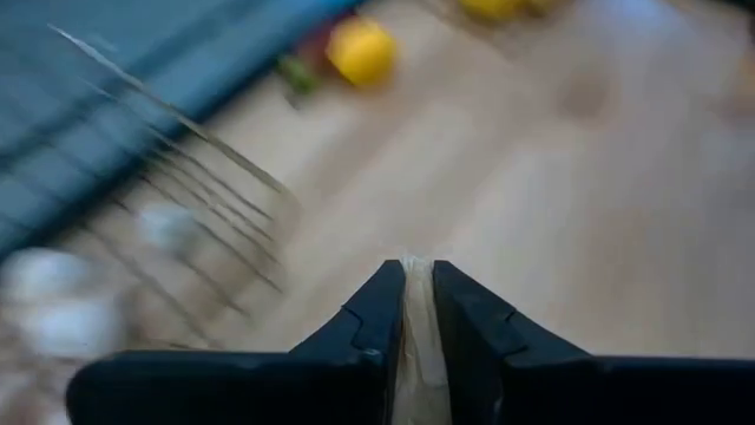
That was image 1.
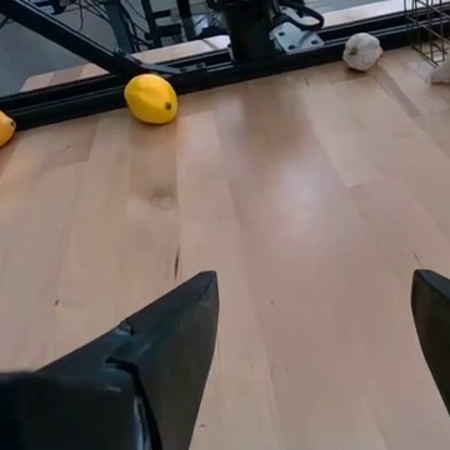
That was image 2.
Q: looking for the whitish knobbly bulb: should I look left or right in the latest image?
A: right
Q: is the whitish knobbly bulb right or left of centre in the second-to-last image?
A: left
